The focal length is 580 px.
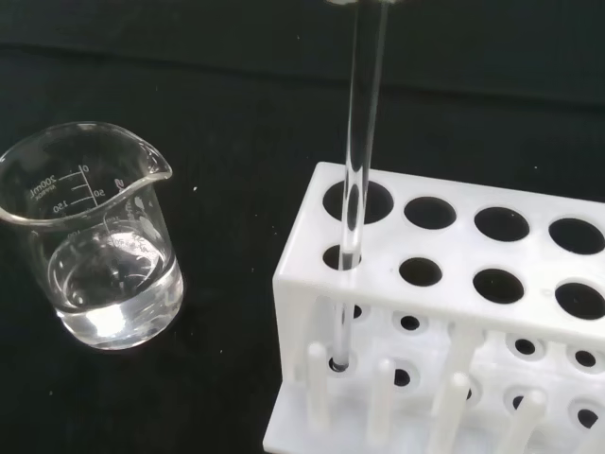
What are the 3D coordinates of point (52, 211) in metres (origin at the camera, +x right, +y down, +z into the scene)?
(-0.126, -0.008, 0.290)

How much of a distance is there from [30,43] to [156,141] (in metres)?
0.19

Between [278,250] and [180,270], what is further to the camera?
[278,250]

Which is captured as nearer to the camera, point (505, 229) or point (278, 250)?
point (505, 229)

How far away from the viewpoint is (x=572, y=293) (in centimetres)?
22.1

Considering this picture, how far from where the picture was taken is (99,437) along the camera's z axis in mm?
269

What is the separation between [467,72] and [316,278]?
315mm

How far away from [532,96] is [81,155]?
330mm

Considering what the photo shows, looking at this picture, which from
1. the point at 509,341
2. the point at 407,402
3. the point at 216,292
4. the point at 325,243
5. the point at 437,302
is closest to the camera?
the point at 437,302

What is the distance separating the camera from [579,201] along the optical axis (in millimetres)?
241

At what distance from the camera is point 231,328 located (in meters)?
0.31

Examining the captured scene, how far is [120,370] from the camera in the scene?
29.3cm

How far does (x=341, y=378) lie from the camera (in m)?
0.28

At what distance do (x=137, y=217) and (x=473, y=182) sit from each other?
0.22 m

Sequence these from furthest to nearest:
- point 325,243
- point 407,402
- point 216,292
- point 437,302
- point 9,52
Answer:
1. point 9,52
2. point 216,292
3. point 407,402
4. point 325,243
5. point 437,302

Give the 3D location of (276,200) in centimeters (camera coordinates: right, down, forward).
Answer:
(-1.9, -1.7, 37.3)

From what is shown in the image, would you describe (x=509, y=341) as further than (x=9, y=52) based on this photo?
No

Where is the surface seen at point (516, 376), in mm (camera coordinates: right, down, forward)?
(103, 73, 285)

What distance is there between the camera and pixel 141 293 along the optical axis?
0.28m

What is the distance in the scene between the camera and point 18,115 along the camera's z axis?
441 millimetres

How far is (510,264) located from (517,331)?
27 mm

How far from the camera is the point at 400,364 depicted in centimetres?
29.0

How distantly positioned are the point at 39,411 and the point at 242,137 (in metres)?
0.22
